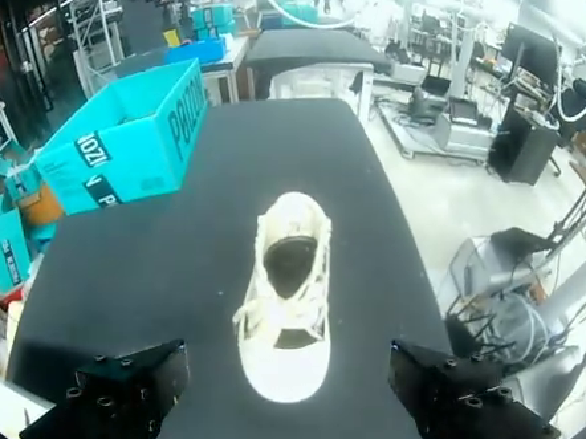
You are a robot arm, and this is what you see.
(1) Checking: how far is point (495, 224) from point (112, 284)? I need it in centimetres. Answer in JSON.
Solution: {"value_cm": 187.8}
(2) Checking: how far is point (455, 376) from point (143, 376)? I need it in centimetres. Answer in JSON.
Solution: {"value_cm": 9.1}
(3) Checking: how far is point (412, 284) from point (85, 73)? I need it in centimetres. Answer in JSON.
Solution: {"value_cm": 422.9}
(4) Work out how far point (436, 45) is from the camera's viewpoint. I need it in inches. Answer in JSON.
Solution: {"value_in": 104.8}
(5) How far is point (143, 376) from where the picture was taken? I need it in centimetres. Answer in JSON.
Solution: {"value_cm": 6.3}
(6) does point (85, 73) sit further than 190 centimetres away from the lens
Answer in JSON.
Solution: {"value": true}
